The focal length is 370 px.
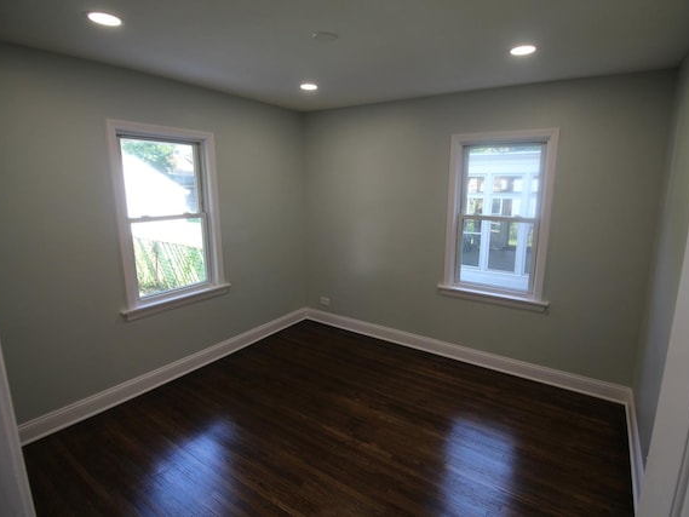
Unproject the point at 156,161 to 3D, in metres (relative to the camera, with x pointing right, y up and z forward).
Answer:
(-1.56, 0.80, 3.11)

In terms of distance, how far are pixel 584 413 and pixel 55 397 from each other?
151 inches

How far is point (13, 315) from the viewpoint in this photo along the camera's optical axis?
2402 millimetres

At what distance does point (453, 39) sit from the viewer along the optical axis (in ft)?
6.75

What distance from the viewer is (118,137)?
2.80 metres

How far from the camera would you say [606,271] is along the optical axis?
2.81 meters

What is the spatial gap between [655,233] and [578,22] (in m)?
1.63

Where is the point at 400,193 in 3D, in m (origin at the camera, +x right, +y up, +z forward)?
(0.57, 0.66, 3.72)

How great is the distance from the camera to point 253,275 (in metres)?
3.98

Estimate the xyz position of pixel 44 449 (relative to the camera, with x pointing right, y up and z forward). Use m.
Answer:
(-1.94, -1.24, 2.45)

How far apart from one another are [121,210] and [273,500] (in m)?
2.26

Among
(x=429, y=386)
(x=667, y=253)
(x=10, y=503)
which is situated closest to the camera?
(x=10, y=503)

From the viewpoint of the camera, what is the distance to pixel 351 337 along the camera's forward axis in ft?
13.7

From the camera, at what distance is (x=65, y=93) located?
247cm

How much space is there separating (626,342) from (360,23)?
2981 millimetres

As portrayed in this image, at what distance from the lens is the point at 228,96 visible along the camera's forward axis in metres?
3.45

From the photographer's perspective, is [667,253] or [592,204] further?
[592,204]

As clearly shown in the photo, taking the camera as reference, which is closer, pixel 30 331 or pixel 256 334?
pixel 30 331

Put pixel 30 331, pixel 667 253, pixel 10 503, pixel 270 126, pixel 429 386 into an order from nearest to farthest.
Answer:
pixel 10 503, pixel 667 253, pixel 30 331, pixel 429 386, pixel 270 126

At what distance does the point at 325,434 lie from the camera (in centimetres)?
257

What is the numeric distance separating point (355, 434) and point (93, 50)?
3015mm

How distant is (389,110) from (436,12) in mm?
1888

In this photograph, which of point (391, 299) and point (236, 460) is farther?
point (391, 299)
